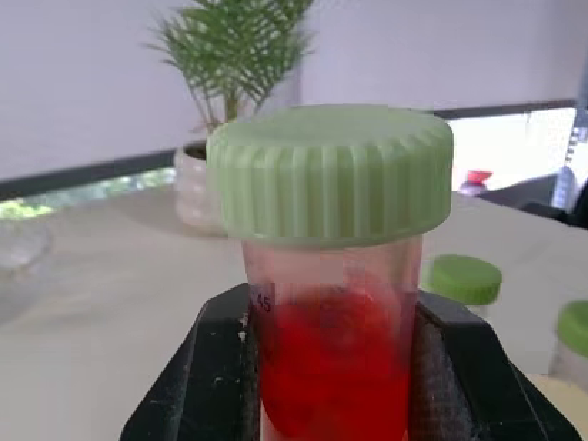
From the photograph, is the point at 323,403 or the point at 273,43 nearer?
the point at 323,403

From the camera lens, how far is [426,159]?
0.07 m

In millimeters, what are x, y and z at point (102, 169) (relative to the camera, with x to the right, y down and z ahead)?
(-261, -69, 762)

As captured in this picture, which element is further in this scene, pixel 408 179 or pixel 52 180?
pixel 52 180

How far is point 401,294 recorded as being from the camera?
80 mm

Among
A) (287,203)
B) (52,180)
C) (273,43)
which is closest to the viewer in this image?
(287,203)

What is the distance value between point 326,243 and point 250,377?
0.02 m

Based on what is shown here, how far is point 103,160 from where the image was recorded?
29.92 inches

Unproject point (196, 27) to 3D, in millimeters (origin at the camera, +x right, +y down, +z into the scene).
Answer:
(-83, -163, 486)

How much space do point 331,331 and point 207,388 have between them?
0.069 ft

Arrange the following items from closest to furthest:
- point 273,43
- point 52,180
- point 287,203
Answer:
1. point 287,203
2. point 273,43
3. point 52,180

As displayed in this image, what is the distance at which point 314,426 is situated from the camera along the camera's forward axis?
0.09 meters

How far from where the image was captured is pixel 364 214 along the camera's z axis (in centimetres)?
7.0

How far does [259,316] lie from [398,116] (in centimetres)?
3.6

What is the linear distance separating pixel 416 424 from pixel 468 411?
0.087 ft

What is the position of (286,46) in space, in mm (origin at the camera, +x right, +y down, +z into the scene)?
(-8, -157, 523)

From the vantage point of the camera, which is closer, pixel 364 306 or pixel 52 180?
pixel 364 306

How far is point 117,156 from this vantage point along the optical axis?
0.77 m

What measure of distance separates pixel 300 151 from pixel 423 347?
0.04 meters

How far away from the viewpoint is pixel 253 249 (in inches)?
3.11

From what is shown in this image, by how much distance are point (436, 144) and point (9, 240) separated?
469 millimetres

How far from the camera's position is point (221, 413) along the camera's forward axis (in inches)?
2.44

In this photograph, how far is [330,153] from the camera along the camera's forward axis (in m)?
0.07
